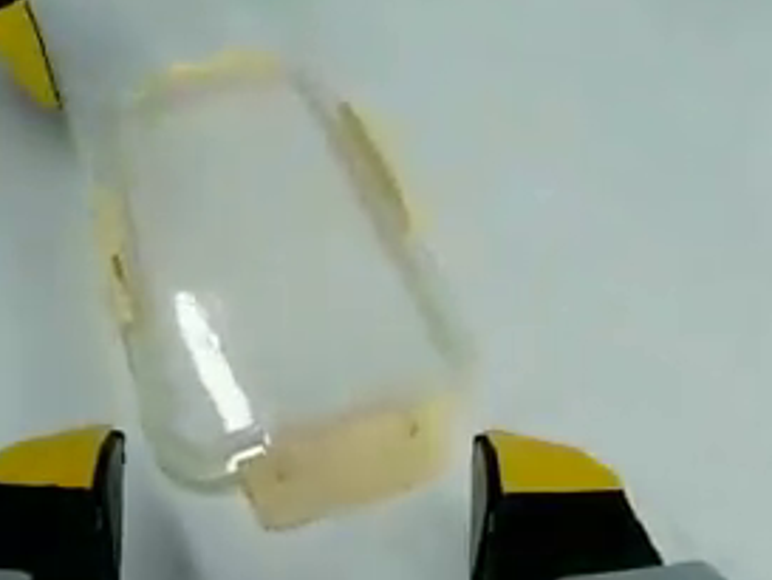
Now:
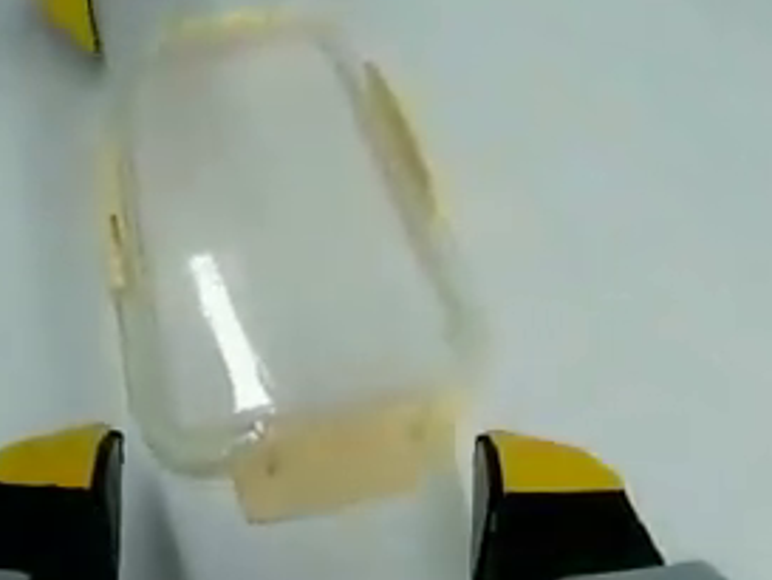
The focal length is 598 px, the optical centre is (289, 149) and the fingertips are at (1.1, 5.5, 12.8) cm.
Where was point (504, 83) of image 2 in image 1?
[469, 108]
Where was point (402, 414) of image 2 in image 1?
[400, 418]
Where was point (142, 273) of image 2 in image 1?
[148, 308]
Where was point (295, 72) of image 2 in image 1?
[272, 112]
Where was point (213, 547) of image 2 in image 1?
[224, 555]
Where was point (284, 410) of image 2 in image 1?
[288, 422]
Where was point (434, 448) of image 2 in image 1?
[433, 449]
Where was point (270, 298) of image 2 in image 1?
[264, 323]
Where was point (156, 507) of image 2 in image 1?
[168, 520]
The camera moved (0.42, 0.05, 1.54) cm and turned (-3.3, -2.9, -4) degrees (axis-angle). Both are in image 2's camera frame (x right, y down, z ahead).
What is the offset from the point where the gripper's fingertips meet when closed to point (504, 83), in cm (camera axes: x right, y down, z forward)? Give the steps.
Same point in image 1: (469, 108)
Lens distortion: small
Without the rotation = (469, 108) rotated by (3.3, 2.9, 4) degrees = (507, 86)
Disparity in x = 507 - 504 = 3 px, too small to triangulate
Depth: about 26.0 cm
Right of the camera: about 9.8 cm
Down from the camera: about -3.0 cm
Offset = (right, down, depth) - fingertips = (9.8, -3.0, 26.0) - (1.1, 5.5, 12.8) = (8.7, -8.5, 13.2) cm
Would the fingertips close on that exact spot? no
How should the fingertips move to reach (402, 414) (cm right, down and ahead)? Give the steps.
Same point in image 1: (400, 418)
Lens distortion: too large to triangulate
Depth: about 16.4 cm
Right of the camera: about 3.4 cm
Down from the camera: about 7.9 cm
Offset = (right, down, depth) - fingertips = (3.4, 7.9, 16.4) - (1.1, 5.5, 12.8) = (2.3, 2.4, 3.6) cm
Would the fingertips close on that exact spot? no
